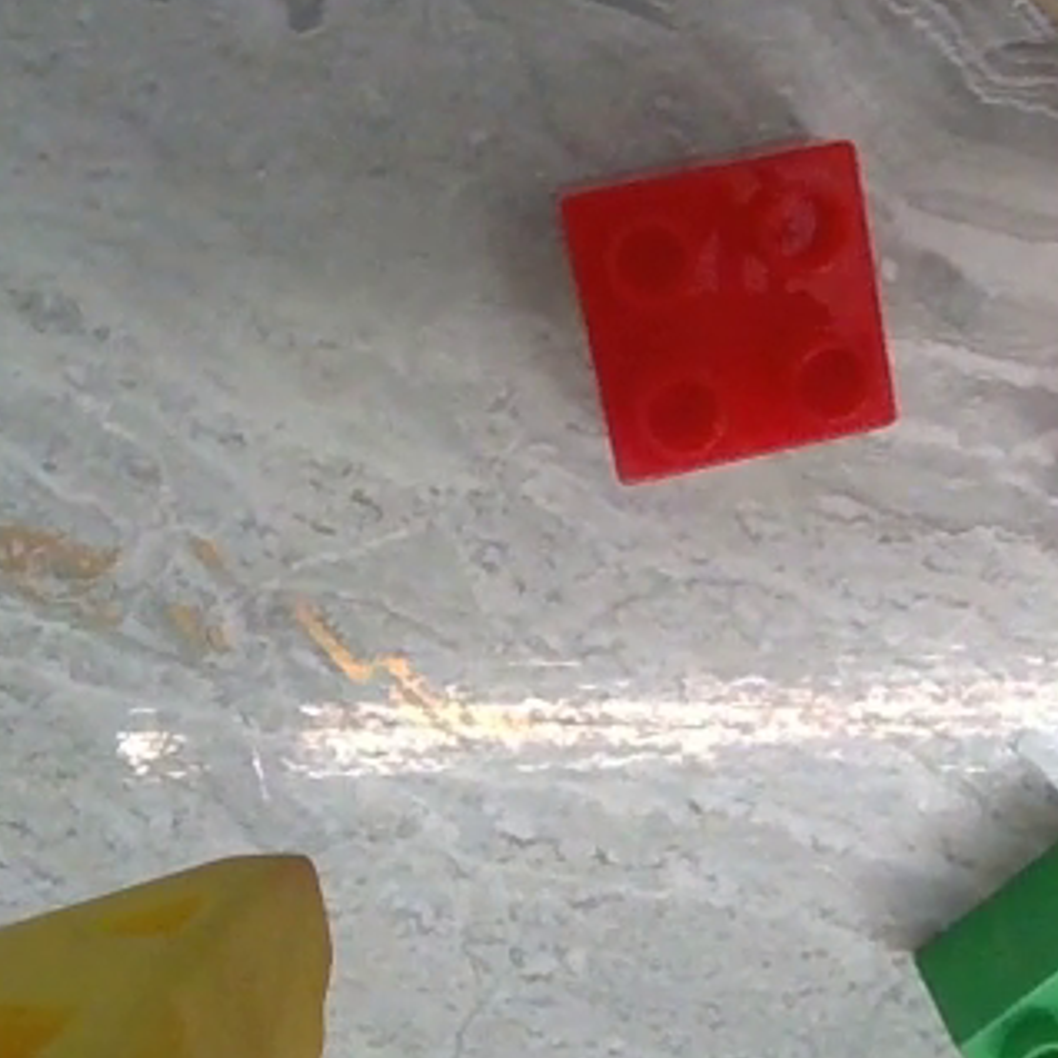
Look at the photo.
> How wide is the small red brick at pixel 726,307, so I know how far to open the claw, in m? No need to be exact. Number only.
0.03
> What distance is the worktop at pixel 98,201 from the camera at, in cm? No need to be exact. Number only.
14
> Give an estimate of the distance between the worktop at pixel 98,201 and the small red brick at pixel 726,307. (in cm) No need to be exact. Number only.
7
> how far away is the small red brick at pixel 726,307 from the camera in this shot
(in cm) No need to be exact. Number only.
14
